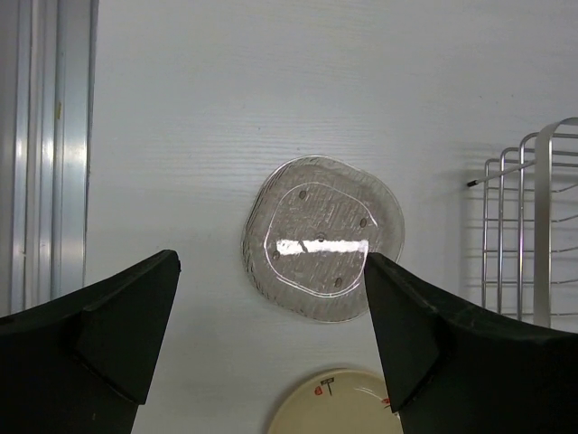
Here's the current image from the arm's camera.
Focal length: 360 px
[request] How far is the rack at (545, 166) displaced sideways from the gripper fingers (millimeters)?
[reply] From here, 193 mm to the right.
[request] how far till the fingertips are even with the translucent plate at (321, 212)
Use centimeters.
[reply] 14.0 cm.
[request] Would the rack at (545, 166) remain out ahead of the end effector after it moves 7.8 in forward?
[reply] no
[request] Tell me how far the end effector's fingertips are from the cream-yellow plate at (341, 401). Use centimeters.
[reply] My estimate: 24.9 cm.
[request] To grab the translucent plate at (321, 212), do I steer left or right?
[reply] Confirmed: right.
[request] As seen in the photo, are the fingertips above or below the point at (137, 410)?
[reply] In the photo, the fingertips are above the point at (137, 410).
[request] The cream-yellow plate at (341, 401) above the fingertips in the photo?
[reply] No.
